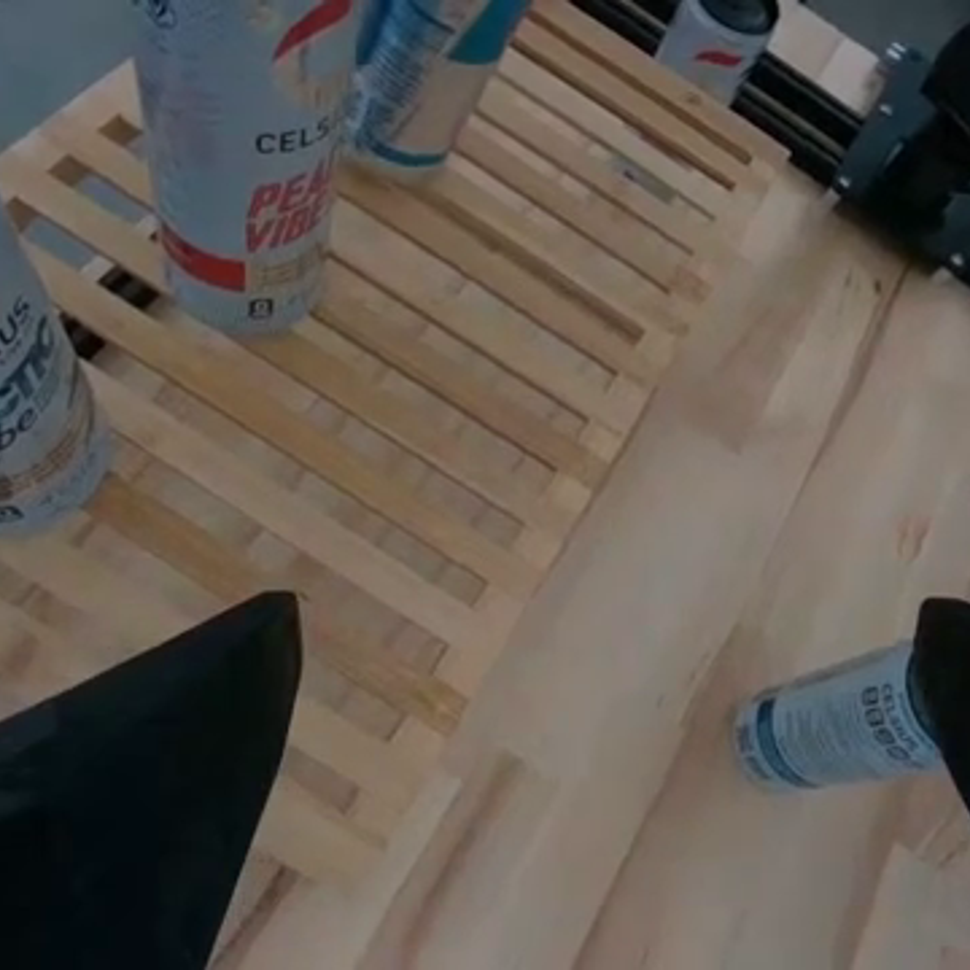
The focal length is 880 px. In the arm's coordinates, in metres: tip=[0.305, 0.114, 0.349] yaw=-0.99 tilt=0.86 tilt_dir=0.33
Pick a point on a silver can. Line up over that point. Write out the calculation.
Silver can: at (831, 728)
Going straight down, the gripper lands at: (374, 869)
Error right in the image ≈ 0.196 m
Error up in the image ≈ 0.057 m
Image right, in the arm's axes = (cos(yaw), sin(yaw)) = (cos(-0.99), sin(-0.99)) = (0.549, -0.836)
Image up, in the arm's axes = (-sin(yaw), cos(yaw)) = (0.836, 0.549)
Move = error right · image right + error up · image up = 0.196 · (0.549, -0.836) + 0.057 · (0.836, 0.549) = (0.155, -0.133) m
New position = tip + move = (0.305, 0.114) + (0.155, -0.133) = (0.460, -0.019) m
Length of the move = √(0.155² + (-0.133)²) = 0.204 m
Lined up to begin with (within 0.02 m)? 0.204 ≥ 0.02, so no
